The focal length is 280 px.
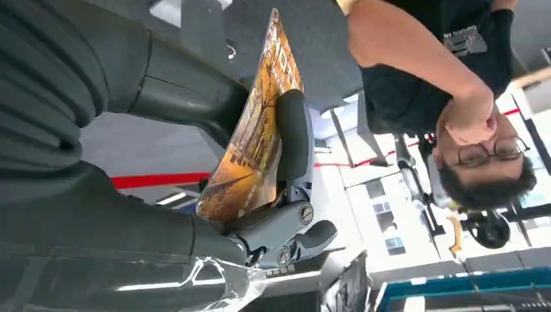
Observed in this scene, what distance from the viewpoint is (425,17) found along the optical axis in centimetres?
71.7

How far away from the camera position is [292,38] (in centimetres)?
197.5

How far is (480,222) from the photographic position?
168.3cm

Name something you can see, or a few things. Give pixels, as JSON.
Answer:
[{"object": "card", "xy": [254, 146]}]

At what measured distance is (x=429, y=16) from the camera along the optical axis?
0.71 m
